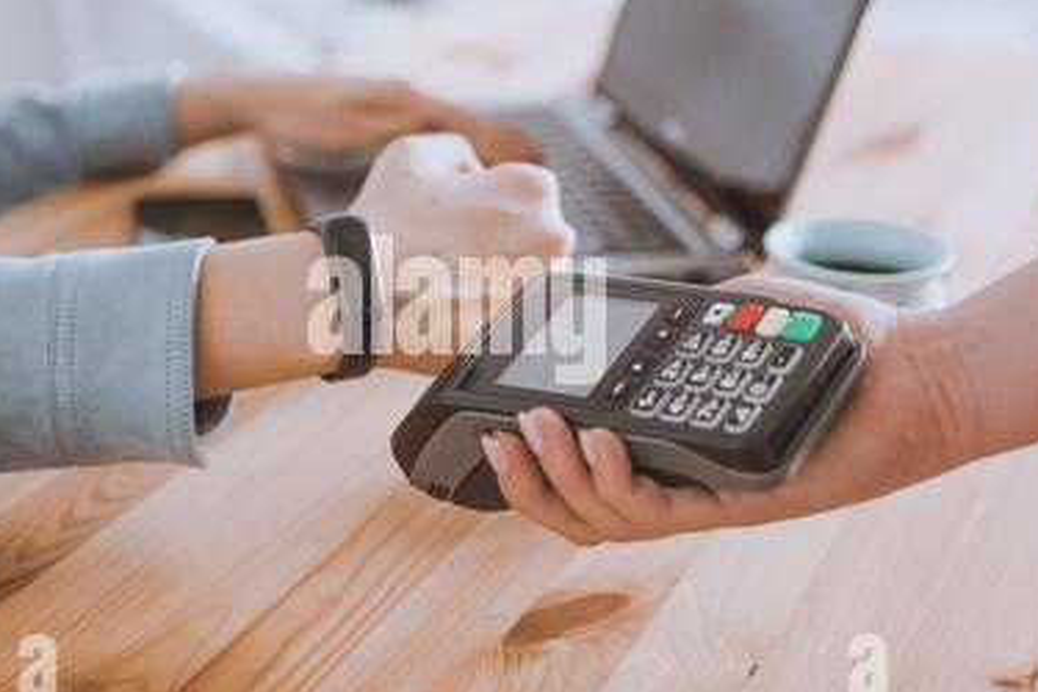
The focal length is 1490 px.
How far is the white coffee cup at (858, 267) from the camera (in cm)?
75.2
